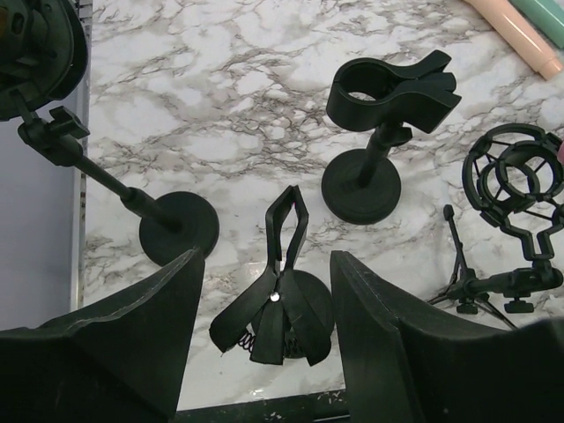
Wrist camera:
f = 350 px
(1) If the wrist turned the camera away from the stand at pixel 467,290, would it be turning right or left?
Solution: left
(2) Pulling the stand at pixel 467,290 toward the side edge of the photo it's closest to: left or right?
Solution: right
